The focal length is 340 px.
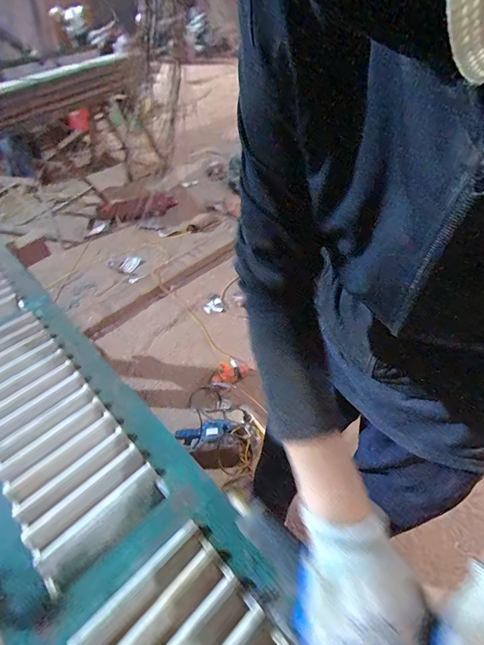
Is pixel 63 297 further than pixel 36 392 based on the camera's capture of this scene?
Yes

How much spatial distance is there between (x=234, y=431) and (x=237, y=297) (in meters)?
0.807

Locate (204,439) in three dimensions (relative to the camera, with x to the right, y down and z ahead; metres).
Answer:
(-0.135, 0.417, 1.219)

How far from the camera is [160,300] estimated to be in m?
1.924

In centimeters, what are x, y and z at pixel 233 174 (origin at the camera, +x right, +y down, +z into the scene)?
(-6.4, -114.1, 263.9)

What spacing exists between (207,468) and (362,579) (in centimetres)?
98.9

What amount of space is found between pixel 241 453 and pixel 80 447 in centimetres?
78.2

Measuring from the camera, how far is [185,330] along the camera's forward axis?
171.7 cm

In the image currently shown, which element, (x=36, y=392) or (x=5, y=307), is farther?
(x=5, y=307)

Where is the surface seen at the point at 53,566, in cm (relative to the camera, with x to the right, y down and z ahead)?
(-23.5, 30.4, 42.7)

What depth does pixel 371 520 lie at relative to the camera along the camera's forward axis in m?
0.275

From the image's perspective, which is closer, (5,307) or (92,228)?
(5,307)

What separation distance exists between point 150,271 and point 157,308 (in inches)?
14.98

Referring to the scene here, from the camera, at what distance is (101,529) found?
0.453 m

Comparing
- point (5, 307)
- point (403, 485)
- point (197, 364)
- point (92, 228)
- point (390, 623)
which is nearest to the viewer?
point (390, 623)

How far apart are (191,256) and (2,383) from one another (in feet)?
5.335

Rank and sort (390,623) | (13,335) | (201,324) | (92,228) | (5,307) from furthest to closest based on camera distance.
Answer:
(92,228) > (201,324) > (5,307) > (13,335) > (390,623)

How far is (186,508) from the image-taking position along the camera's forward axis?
0.459 m

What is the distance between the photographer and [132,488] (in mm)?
485

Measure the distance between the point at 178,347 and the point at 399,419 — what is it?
1303 mm

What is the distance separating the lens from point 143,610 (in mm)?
390

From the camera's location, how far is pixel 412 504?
524 millimetres

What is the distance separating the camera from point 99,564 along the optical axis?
0.430m
